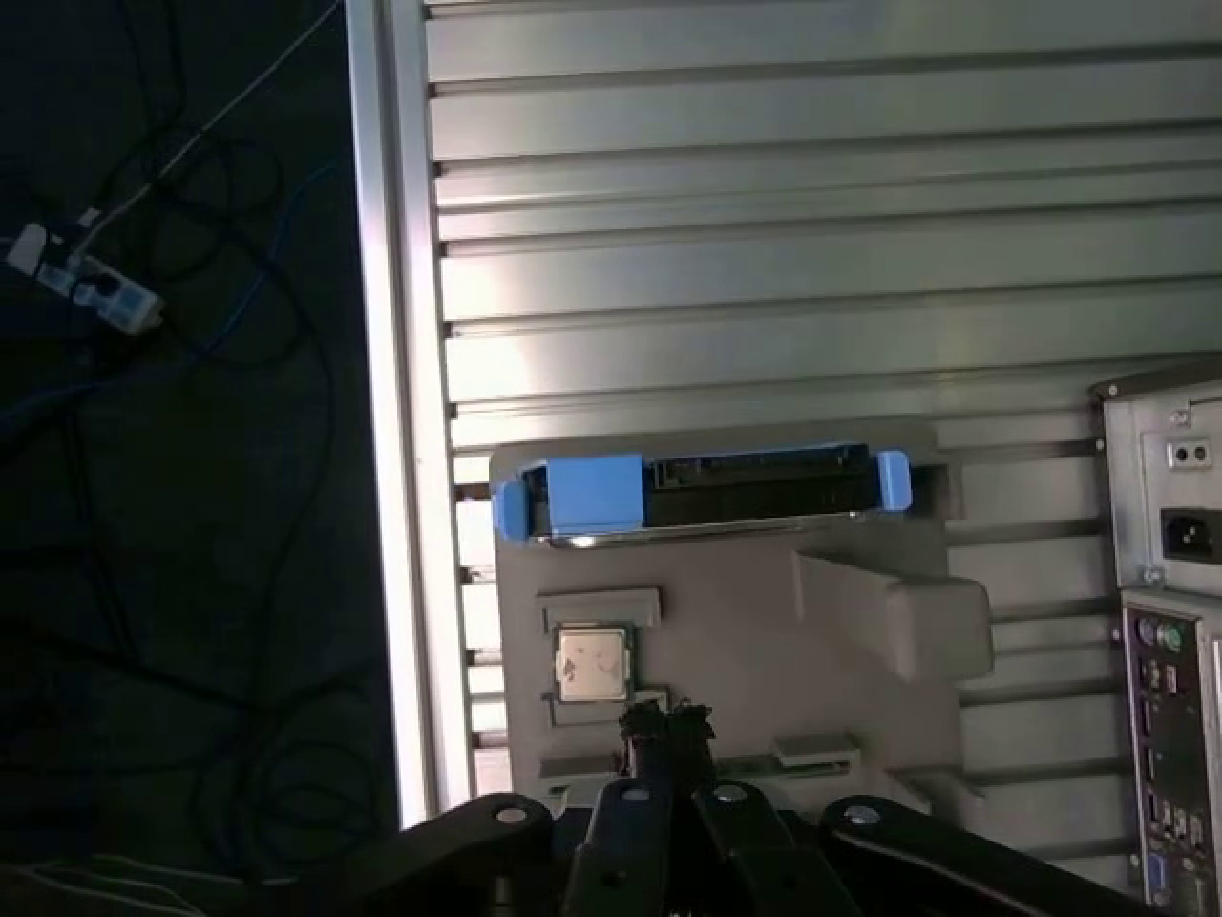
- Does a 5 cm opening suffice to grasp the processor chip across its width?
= Yes.
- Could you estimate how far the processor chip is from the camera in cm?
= 34.4
